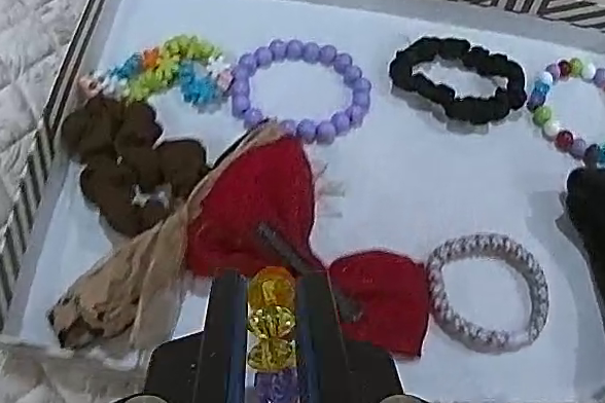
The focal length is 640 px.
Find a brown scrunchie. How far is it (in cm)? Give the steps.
Location: (110, 134)
Endpoints: (84, 195), (160, 127)
Size in pixels = √((160 - 84)² + (195 - 127)²) = 102 px
Actual size ≈ 4.6 cm
Distance from the camera = focal length × actual size / size in pixels = 640 × 4.6 / 102 = 28.9 cm
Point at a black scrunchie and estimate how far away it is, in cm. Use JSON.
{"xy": [476, 111], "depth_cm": 31.1}
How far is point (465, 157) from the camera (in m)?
0.309
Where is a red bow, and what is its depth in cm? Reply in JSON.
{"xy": [264, 189], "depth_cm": 24.9}
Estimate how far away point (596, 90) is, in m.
0.339
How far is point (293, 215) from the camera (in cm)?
25.0
